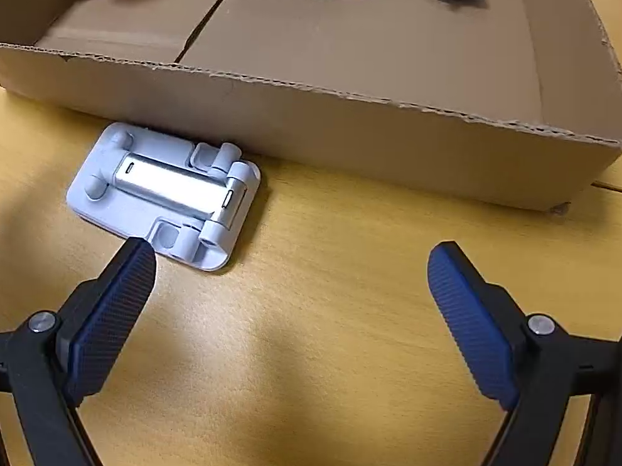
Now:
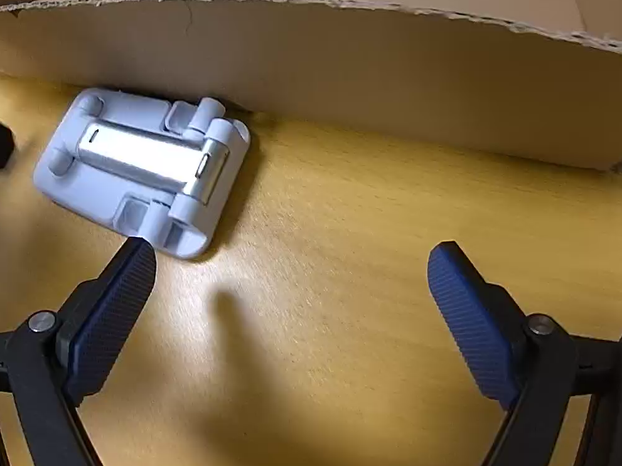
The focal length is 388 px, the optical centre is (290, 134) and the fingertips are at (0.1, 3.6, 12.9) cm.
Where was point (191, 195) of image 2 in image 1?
[218, 222]
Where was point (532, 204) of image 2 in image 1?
[483, 237]
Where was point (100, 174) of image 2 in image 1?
[134, 200]
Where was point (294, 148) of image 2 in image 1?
[294, 186]
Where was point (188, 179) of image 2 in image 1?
[215, 209]
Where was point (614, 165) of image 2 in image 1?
[552, 207]
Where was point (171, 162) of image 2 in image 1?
[199, 194]
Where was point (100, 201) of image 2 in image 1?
[133, 222]
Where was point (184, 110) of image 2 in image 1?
[206, 151]
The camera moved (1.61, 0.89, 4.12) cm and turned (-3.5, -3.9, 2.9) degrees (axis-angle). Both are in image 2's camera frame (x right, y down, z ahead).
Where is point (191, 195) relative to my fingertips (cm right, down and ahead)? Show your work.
In image 1: (218, 222)
Lens distortion: small
Corrected for the turn = (218, 222) rotated by (3.5, 3.9, -2.9) degrees = (250, 199)
Disparity in x = 250 - 191 = 59 px
Pixels from centre = 250 - 290 = -40 px
Depth = (focal length * move right - pixels from centre * move ahead) / disparity = (388 * 1.61 - (-40) * 4.12) / 59 = (624.68 - (-164.8)) / 59 = 789.48 / 59 = 13.4 cm
Right of the camera = (x - centre x) * depth / focal length = (191 - 290) * 13.4 / 388 = -3.4 cm
Down from the camera = (y - centre y) * depth / focal length = (195 - 134) * 13.4 / 388 = 2.1 cm
From the fingertips = (right, down, depth) - fingertips = (-3.4, 2.1, 13.4) - (0.1, 3.6, 12.9) = (-3.5, -1.5, 0.5) cm
Would closing now pinch that exact spot? maybe
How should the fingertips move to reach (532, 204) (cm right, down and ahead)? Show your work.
In image 1: (483, 237)
Lens distortion: too large to triangulate
Depth by eye ~ 13.3 cm
Right of the camera ~ 9.8 cm
Down from the camera ~ 2.9 cm
From the fingertips = (right, down, depth) - fingertips = (9.8, 2.9, 13.3) - (0.1, 3.6, 12.9) = (9.7, -0.7, 0.4) cm
Would closing now pinch that exact spot? no
